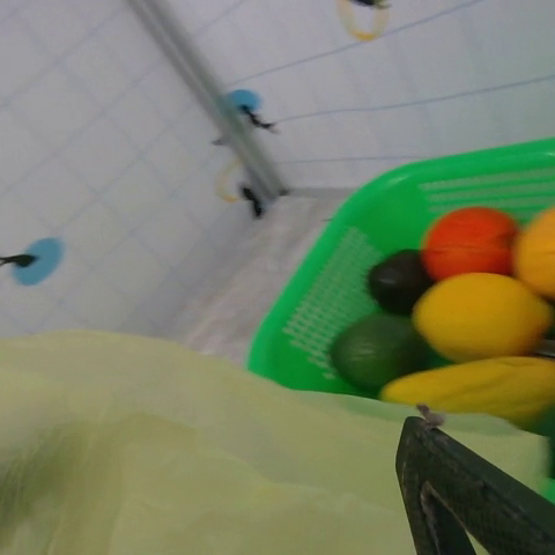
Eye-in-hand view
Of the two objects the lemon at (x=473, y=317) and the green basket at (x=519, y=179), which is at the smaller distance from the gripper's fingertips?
The lemon.
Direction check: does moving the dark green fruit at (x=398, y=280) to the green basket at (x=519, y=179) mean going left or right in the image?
Right.
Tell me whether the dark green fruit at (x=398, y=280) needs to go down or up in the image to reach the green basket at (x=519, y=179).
Up.
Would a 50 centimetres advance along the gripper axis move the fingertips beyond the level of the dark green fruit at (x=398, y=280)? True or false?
True.
